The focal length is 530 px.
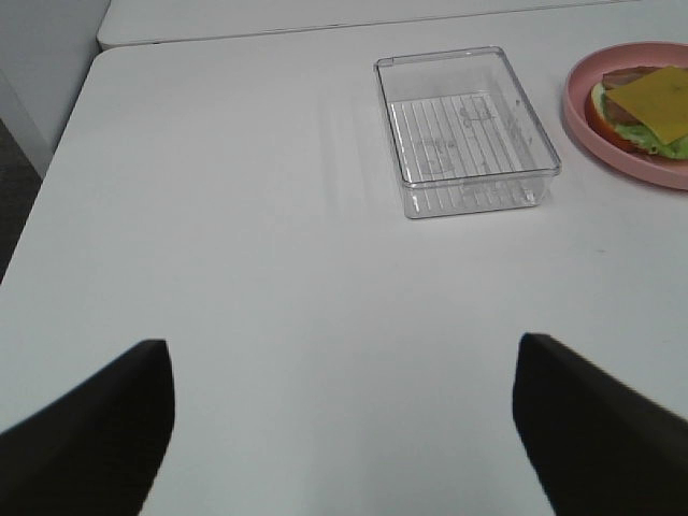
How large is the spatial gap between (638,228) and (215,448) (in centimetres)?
38.0

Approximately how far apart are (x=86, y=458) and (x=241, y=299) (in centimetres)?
34.8

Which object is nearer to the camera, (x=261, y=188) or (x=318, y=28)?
(x=261, y=188)

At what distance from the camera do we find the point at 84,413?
8.5 centimetres

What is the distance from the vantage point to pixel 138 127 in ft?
1.907

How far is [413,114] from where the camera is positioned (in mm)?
574

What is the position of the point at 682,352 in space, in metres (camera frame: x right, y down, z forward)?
(0.240, 0.083, 0.379)

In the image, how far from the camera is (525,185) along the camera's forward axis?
0.462 metres

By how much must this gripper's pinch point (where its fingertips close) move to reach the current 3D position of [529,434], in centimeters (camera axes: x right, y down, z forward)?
(4.0, 1.1, -0.8)

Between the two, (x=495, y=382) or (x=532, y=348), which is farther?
(x=495, y=382)

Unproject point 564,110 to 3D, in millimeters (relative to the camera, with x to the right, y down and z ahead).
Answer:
(225, -125, 540)

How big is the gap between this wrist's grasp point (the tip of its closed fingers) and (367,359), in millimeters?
274

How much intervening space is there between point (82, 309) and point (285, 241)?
0.563 feet

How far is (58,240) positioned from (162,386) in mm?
427

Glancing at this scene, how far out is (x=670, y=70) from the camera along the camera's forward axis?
0.546 metres

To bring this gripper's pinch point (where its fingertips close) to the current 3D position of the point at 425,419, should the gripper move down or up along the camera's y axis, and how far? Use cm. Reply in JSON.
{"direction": "down", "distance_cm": 9.2}

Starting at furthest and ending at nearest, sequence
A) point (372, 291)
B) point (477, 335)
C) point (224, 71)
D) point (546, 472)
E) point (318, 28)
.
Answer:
point (318, 28)
point (224, 71)
point (372, 291)
point (477, 335)
point (546, 472)

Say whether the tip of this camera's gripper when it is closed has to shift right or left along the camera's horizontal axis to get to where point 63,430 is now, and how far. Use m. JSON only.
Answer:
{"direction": "left", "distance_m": 0.041}

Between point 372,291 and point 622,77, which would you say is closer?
point 372,291

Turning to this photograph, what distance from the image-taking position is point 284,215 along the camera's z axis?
48.6 centimetres

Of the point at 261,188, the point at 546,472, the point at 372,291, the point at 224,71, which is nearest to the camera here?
the point at 546,472

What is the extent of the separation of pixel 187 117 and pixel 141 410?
1.734 feet

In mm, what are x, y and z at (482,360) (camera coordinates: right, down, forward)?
(100, 91, 382)

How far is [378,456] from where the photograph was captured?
34.3 centimetres

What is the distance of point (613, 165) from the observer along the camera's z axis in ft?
1.626

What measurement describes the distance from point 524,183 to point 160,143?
366mm

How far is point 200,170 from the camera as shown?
1.742ft
